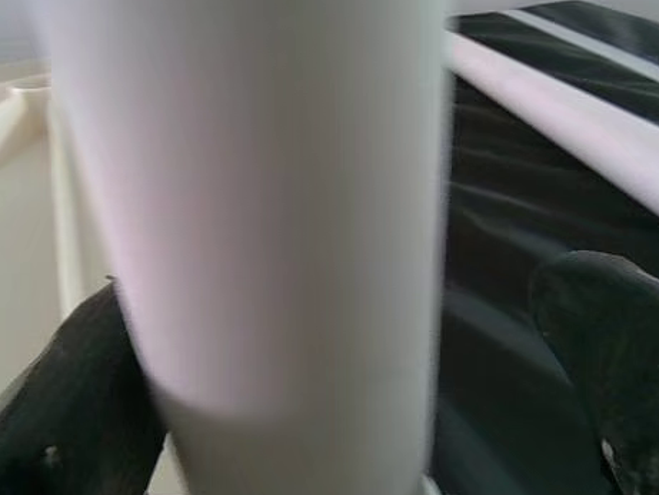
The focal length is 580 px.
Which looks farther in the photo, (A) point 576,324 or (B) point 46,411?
(A) point 576,324

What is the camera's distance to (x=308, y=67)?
5.4 centimetres

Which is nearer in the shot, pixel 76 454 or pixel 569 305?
pixel 76 454

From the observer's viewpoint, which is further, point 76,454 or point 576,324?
point 576,324

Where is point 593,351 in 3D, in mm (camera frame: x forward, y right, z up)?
(79, 36, -14)

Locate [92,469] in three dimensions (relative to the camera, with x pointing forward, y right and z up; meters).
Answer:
(0.061, -0.025, -0.024)

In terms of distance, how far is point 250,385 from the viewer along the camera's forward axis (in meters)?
0.063

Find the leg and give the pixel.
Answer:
(283, 180)

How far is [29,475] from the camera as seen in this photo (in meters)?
0.057

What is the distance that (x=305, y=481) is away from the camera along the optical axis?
0.069m

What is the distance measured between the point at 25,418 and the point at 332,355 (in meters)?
0.033

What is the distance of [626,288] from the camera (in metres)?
0.078

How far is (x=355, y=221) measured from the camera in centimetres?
5.8

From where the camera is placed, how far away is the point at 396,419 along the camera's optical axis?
0.072 metres

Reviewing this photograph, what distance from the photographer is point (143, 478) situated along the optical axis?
0.067 meters

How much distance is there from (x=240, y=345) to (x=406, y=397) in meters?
0.025

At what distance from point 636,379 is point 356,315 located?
37 mm

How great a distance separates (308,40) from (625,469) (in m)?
0.063
